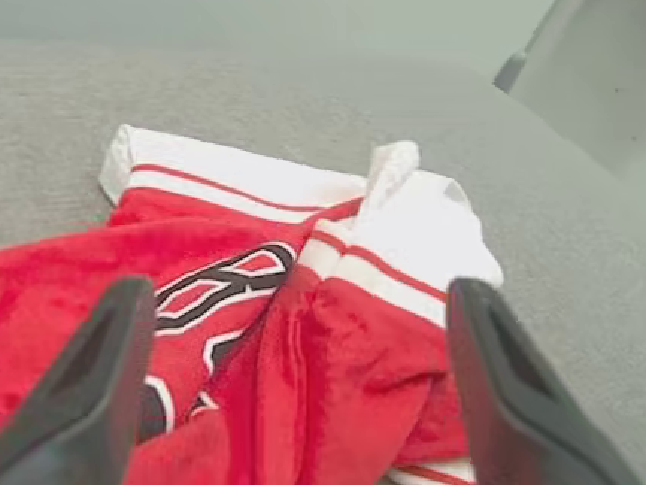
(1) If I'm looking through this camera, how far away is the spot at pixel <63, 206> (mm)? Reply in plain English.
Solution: It's roughly 287 millimeters from the lens.
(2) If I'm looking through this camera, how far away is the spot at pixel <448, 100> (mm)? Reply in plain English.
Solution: It's roughly 569 millimeters from the lens.
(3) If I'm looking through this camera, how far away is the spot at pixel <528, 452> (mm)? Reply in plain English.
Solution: It's roughly 79 millimeters from the lens.
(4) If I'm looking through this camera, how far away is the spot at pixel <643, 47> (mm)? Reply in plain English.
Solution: It's roughly 3075 millimeters from the lens.
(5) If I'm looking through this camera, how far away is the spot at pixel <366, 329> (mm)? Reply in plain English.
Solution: It's roughly 218 millimeters from the lens.
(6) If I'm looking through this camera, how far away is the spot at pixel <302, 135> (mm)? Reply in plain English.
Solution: It's roughly 419 millimeters from the lens.
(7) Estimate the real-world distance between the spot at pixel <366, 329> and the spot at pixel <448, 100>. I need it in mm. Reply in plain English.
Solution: Roughly 384 millimeters.
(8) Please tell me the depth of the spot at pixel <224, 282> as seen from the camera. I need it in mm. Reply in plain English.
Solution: The depth is 219 millimeters.
